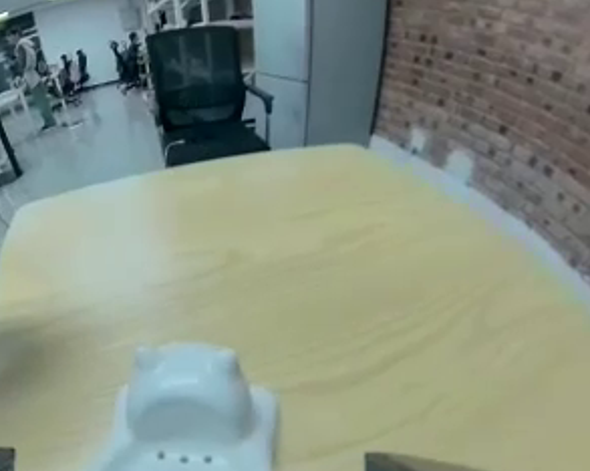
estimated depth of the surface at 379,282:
27 cm
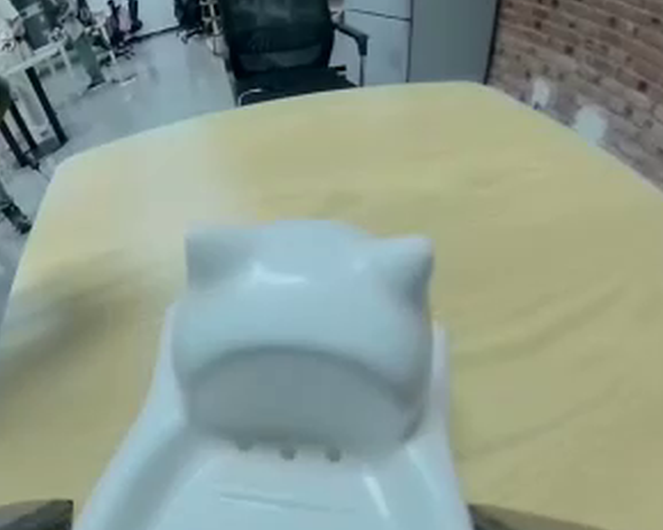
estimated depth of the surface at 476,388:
14 cm
